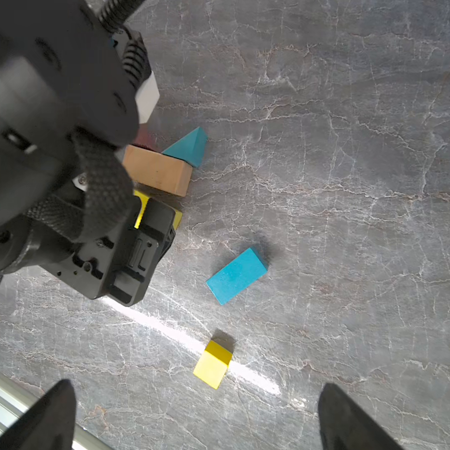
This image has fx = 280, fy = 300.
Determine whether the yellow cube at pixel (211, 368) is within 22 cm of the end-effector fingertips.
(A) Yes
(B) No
(A) Yes
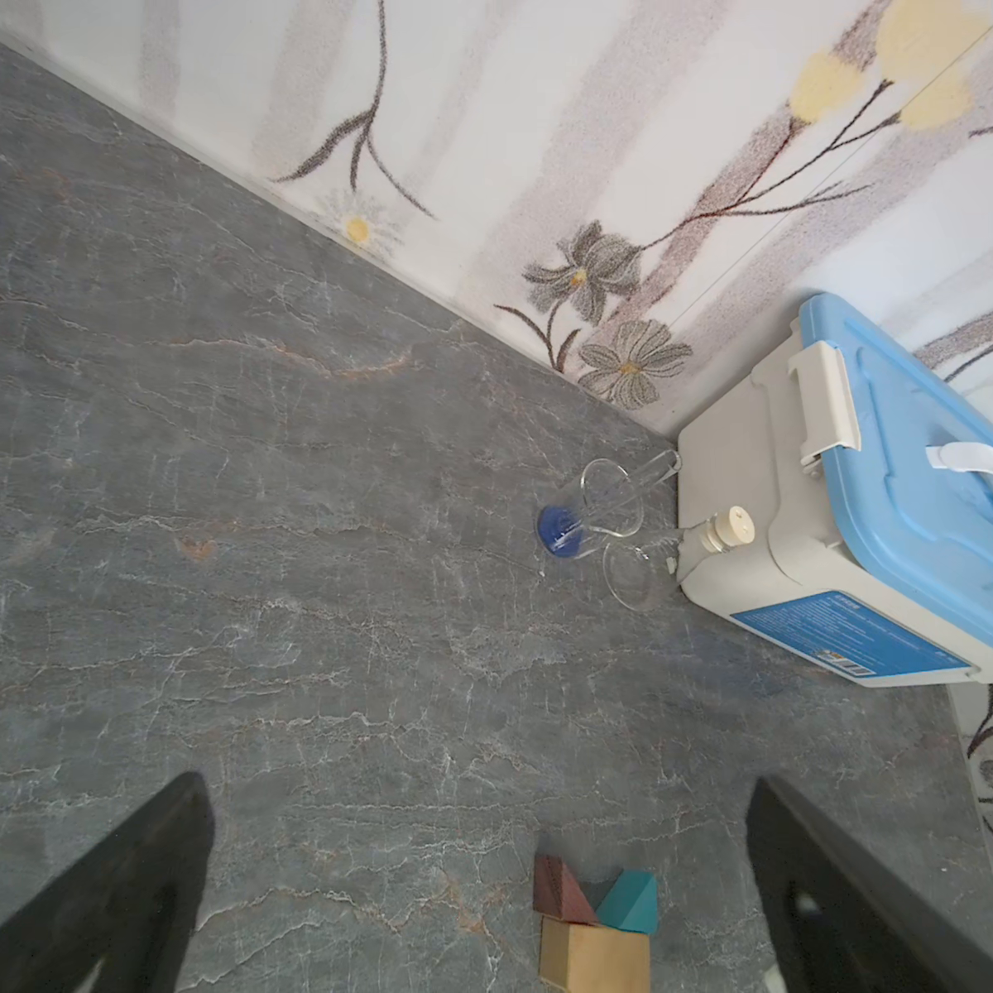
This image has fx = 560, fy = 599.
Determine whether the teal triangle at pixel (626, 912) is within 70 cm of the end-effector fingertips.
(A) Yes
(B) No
(A) Yes
